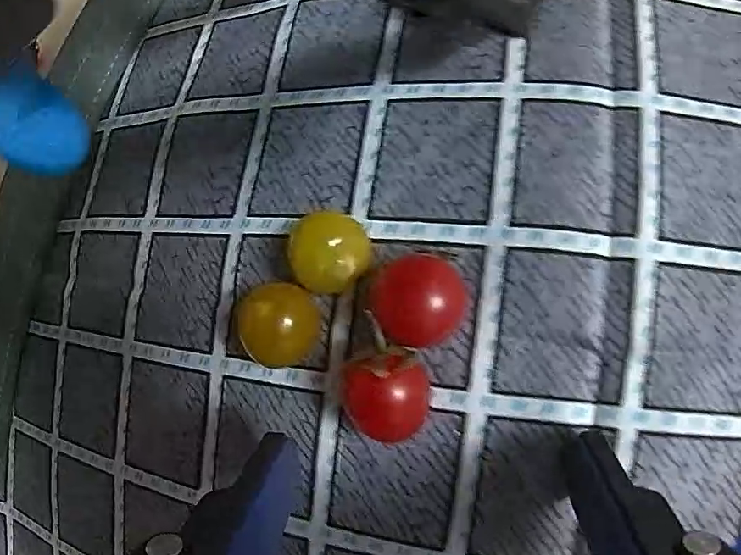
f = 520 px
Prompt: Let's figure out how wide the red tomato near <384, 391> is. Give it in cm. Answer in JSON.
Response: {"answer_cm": 2.1}

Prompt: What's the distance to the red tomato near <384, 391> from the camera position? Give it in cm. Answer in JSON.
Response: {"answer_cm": 12.2}

